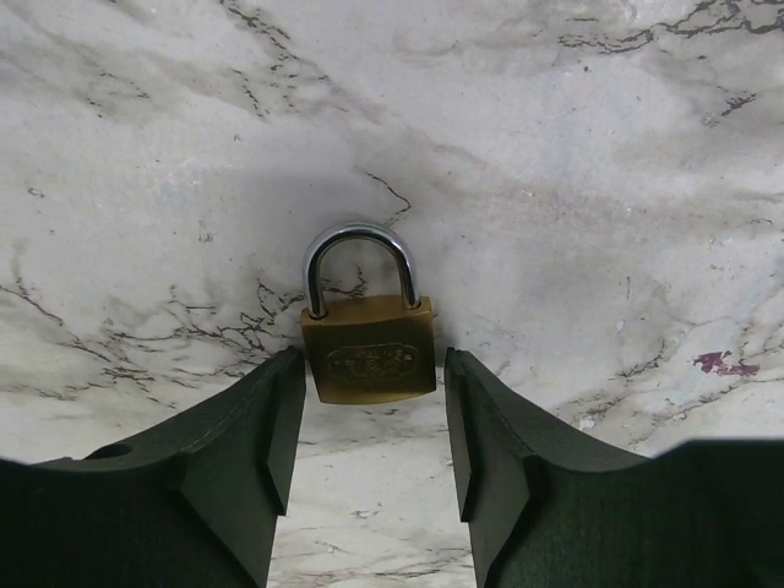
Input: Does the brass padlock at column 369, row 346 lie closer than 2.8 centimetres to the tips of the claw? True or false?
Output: true
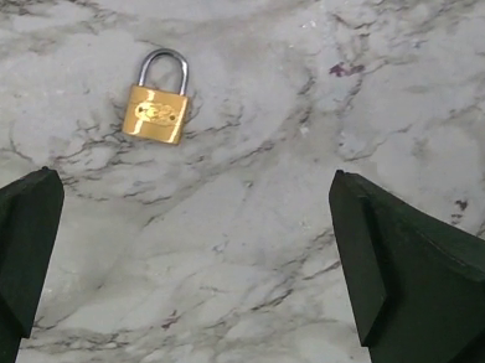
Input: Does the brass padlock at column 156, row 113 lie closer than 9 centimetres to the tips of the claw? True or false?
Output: false
